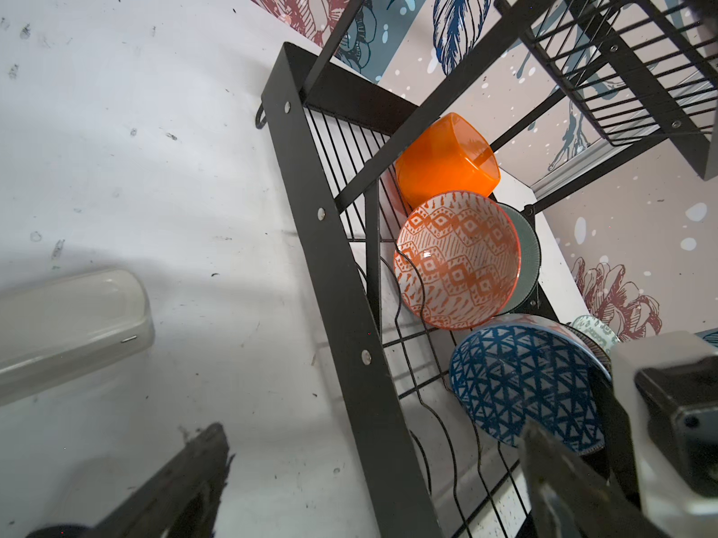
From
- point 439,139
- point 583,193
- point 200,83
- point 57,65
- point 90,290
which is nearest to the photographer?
point 90,290

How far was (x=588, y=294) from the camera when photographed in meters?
0.708

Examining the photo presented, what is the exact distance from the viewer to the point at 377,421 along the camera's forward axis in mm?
176

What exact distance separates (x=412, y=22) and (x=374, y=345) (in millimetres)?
504

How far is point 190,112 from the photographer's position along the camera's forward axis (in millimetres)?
256

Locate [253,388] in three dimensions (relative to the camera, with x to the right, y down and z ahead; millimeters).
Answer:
(-66, 70, 196)

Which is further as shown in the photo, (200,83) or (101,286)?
(200,83)

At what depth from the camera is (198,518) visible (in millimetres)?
84

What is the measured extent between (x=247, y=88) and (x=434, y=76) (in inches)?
14.87

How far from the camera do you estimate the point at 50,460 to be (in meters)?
0.138

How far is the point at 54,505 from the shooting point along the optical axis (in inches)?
5.28

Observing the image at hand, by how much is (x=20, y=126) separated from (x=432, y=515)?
0.301 meters

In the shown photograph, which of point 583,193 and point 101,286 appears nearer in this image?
point 101,286

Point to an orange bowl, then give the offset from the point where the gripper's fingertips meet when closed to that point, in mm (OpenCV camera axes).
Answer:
(447,158), offset (89, -157, 215)

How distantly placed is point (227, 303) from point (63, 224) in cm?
9.4

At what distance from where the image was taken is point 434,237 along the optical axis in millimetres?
314

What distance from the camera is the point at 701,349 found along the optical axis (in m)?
0.105

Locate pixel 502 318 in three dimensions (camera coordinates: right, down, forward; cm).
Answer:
(11.8, 3.8, 24.5)
